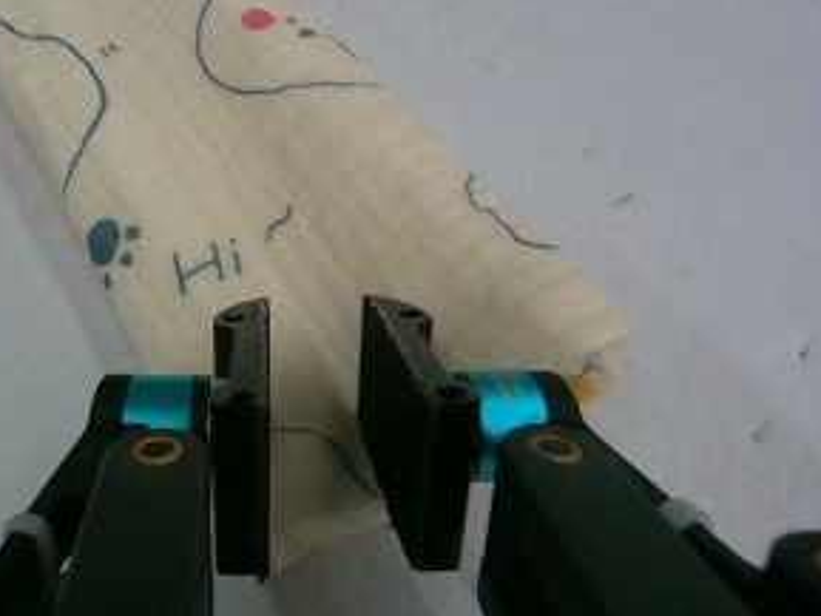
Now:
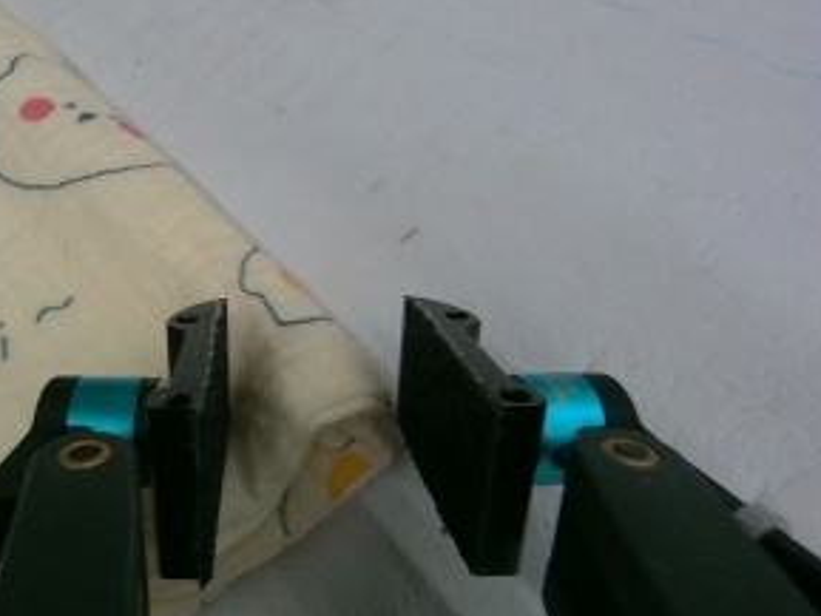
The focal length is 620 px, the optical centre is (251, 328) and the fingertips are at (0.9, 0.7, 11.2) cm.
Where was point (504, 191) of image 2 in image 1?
[721, 173]
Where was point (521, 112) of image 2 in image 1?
[741, 103]
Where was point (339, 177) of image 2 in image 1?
[552, 137]
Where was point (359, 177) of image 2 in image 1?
[572, 141]
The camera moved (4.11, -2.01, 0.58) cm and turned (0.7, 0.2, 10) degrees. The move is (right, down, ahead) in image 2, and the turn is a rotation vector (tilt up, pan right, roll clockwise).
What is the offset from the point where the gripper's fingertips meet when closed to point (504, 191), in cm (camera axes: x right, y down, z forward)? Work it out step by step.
Match in image 1: (721, 173)
Lens distortion: small
Corrected for the turn = (721, 173) rotated by (-0.7, -0.2, -10) degrees = (683, 103)
Shift in x = 683 - 504 = 179 px
Pixels from centre = 683 - 251 = 432 px
Depth = (focal length * move right - pixels from centre * move ahead) / shift = (620 * 4.11 - 432 * 0.58) / 179 = (2548.2 - 250.56) / 179 = 2297.64 / 179 = 12.8 cm
Right of the camera = (x - centre x) * depth / focal length = (504 - 251) * 12.8 / 620 = 5.2 cm
Down from the camera = (y - centre y) * depth / focal length = (191 - 328) * 12.8 / 620 = -2.8 cm
From the fingertips = (right, down, depth) - fingertips = (5.2, -2.8, 12.8) - (0.9, 0.7, 11.2) = (4.3, -3.5, 1.6) cm
If I closed now, would that point be between the fingertips? no
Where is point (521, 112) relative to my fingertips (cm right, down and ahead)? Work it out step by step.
Match in image 1: (741, 103)
Lens distortion: small
Corrected for the turn = (741, 103) rotated by (-0.7, -0.2, -10) degrees = (690, 31)
Shift in x = 690 - 521 = 169 px
Pixels from centre = 690 - 251 = 439 px
Depth = (focal length * move right - pixels from centre * move ahead) / shift = (620 * 4.11 - 439 * 0.58) / 169 = (2548.2 - 254.62) / 169 = 2293.58 / 169 = 13.6 cm
Right of the camera = (x - centre x) * depth / focal length = (521 - 251) * 13.6 / 620 = 5.9 cm
Down from the camera = (y - centre y) * depth / focal length = (112 - 328) * 13.6 / 620 = -4.7 cm
From the fingertips = (right, down, depth) - fingertips = (5.9, -4.7, 13.6) - (0.9, 0.7, 11.2) = (5.0, -5.4, 2.4) cm
If I closed now, would that point be between the fingertips? no
